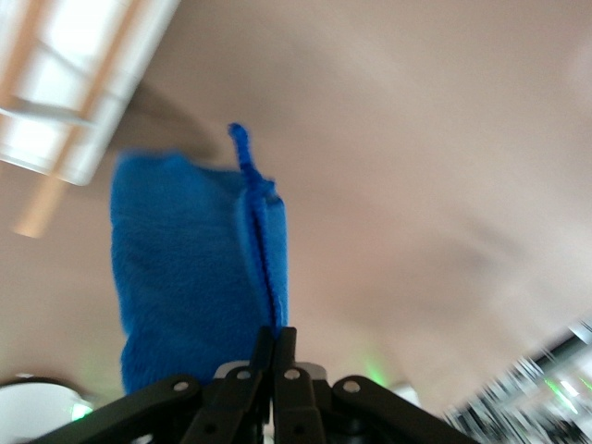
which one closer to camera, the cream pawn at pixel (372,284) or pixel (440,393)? not in view
